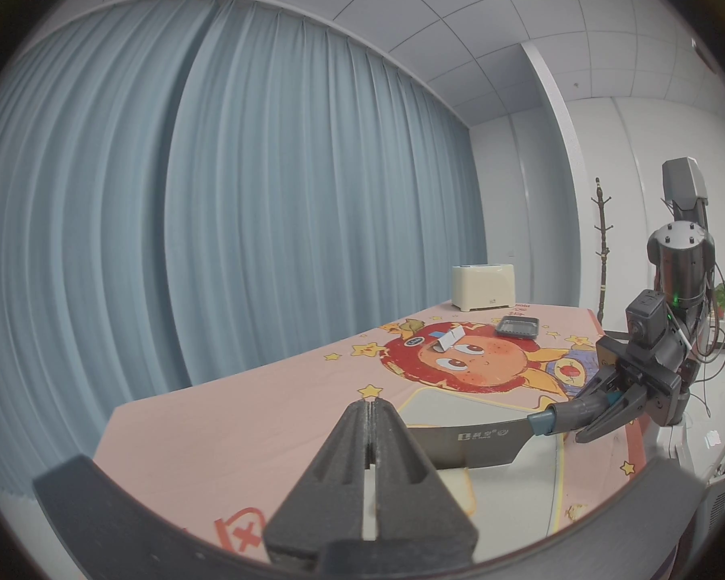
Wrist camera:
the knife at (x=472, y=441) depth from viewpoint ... 9.0 cm
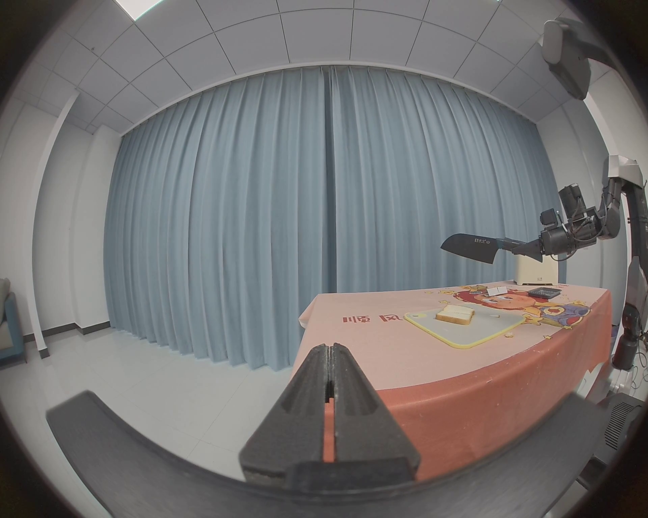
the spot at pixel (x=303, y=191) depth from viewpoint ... 121.3 cm
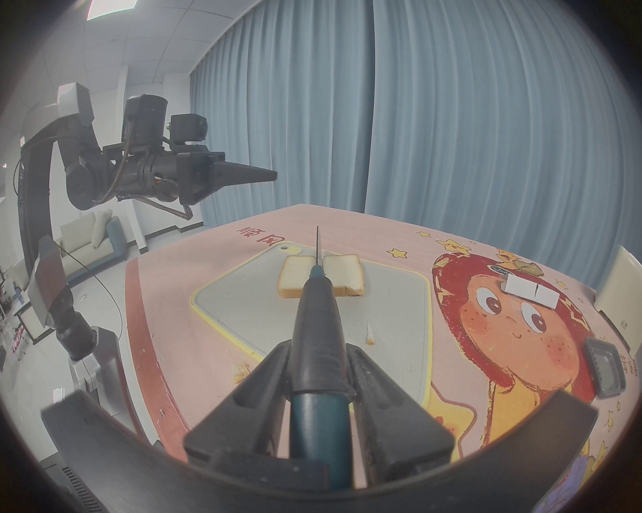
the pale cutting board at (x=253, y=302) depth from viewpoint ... 18.1 cm
